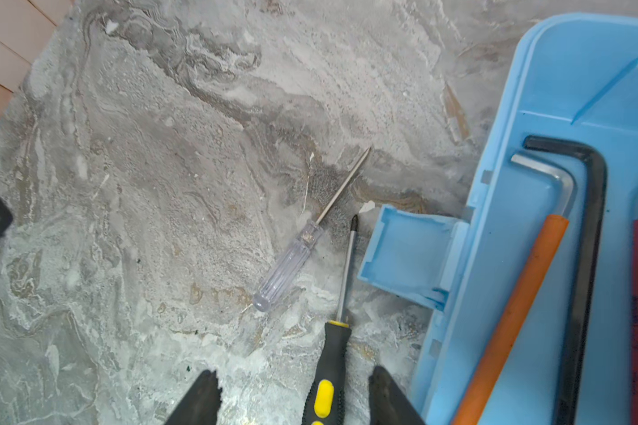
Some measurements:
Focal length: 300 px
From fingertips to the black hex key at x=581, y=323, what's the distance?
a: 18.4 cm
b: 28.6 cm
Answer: a
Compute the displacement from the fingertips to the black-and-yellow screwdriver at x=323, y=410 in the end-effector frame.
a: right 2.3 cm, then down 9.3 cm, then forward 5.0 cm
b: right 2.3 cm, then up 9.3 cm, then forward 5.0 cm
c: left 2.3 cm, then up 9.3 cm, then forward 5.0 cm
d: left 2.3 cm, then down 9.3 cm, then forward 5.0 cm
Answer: a
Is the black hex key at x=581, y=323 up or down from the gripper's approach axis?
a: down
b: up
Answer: a
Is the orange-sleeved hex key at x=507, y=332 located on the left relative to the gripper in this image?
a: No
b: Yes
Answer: a
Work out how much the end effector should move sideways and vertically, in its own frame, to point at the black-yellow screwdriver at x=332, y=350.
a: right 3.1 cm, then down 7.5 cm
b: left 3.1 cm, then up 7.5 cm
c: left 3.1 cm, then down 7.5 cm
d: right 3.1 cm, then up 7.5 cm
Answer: a
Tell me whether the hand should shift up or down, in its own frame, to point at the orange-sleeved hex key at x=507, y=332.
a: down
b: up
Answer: a
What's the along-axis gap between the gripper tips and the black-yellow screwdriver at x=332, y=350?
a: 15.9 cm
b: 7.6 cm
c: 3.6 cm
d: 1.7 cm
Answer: b
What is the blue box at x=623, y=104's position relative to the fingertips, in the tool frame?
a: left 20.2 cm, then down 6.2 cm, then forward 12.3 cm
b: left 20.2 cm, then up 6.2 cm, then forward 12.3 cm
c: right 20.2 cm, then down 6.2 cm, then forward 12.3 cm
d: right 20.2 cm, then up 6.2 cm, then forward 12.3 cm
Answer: d
